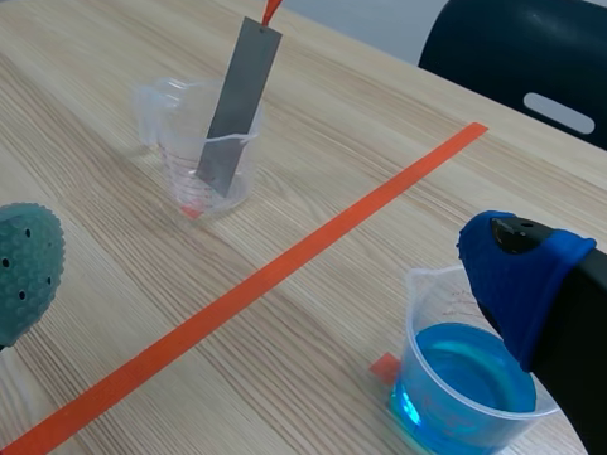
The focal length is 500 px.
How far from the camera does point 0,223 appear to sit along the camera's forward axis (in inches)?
3.60

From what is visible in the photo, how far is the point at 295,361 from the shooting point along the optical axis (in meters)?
0.342

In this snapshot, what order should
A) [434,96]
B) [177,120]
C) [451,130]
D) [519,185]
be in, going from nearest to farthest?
[177,120], [519,185], [451,130], [434,96]

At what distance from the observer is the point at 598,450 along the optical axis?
0.081 meters

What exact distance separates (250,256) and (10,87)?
38.2 cm

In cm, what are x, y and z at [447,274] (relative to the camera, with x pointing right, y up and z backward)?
(8.5, -2.7, -29.1)

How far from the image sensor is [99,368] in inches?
12.93

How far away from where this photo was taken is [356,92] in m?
0.607

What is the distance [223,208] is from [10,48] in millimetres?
426

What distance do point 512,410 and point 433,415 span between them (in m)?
0.059

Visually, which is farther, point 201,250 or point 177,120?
point 177,120

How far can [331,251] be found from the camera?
415mm

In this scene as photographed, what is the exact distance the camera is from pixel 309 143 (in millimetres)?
525

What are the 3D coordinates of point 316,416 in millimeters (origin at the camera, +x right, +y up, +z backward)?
(8, -120, -315)

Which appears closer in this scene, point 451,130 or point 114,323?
point 114,323

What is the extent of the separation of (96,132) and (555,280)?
511 mm

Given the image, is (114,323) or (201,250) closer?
(114,323)

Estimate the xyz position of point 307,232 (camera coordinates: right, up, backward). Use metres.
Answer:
(0.003, -0.004, -0.430)

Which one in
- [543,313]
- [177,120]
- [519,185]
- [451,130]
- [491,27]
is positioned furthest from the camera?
[491,27]

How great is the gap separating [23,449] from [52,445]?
0.016 metres

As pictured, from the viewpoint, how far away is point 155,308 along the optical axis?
365mm

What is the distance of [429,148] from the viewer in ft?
1.747

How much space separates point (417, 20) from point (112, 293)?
3.538ft
